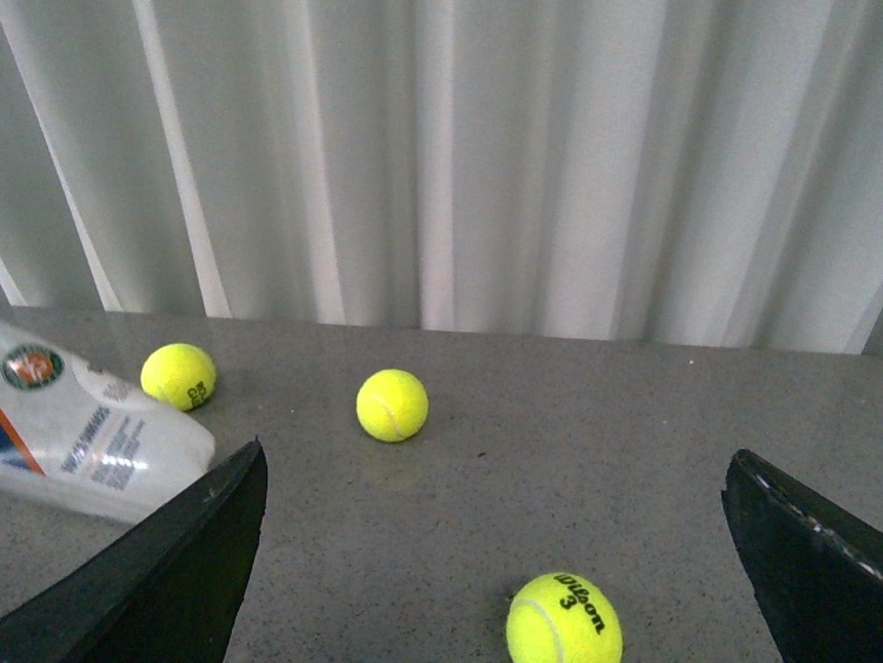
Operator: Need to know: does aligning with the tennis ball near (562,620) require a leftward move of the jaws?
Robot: No.
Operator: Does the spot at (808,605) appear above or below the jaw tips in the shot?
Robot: Below.
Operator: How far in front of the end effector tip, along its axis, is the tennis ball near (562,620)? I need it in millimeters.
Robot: 111
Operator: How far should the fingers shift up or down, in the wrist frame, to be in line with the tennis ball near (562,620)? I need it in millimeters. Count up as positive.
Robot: -222
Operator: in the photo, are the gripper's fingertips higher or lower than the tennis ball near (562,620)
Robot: Higher.
